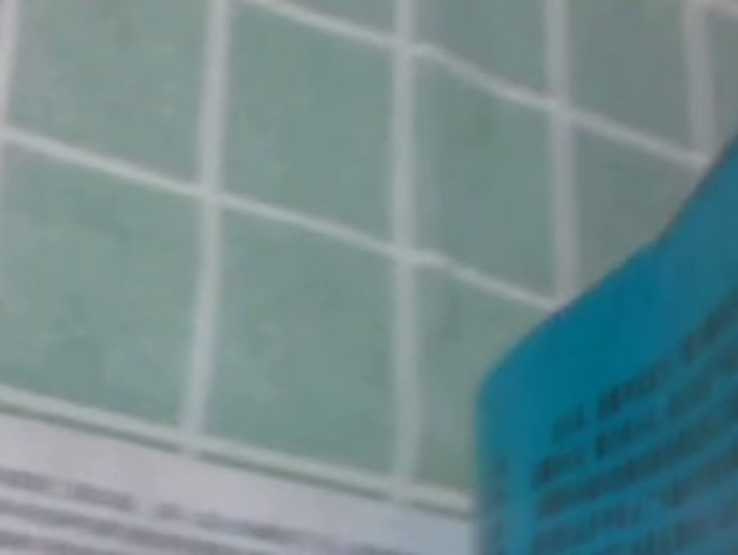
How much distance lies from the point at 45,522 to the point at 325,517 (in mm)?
47

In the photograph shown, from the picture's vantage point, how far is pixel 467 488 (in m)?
0.265

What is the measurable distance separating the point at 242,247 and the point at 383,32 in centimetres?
6.4

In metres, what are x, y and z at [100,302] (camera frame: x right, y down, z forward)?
(-0.043, 0.004, 0.251)

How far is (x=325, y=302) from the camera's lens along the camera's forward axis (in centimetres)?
27.5

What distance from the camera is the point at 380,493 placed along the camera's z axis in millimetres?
254

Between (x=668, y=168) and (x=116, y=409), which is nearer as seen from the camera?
(x=116, y=409)

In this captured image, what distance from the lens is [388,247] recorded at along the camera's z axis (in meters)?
0.288

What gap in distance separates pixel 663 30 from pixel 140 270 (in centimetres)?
15.2

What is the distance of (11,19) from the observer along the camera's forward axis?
0.266 metres

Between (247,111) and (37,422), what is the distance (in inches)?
3.23

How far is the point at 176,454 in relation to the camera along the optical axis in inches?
9.37

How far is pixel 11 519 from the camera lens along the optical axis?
0.216m

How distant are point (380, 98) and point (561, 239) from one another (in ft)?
0.145

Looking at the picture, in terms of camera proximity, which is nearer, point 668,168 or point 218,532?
point 218,532

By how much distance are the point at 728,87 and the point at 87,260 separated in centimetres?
17.0

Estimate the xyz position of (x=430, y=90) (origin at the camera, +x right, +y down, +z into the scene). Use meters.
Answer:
(0.012, -0.036, 0.313)

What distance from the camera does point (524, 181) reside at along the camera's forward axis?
31.3 centimetres

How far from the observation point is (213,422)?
24.8cm

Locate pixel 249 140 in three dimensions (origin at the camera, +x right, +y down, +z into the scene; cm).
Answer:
(-2.1, -2.5, 28.4)
